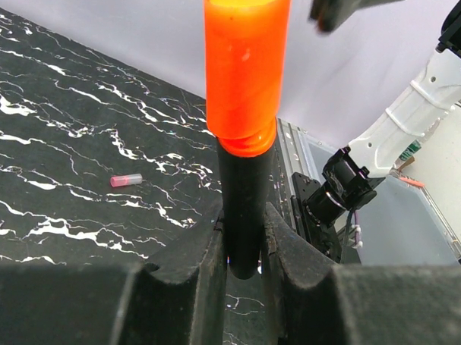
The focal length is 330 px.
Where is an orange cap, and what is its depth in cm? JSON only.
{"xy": [247, 5], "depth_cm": 6.0}
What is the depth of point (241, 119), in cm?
7.7
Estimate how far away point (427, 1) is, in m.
0.644
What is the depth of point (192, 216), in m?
0.453
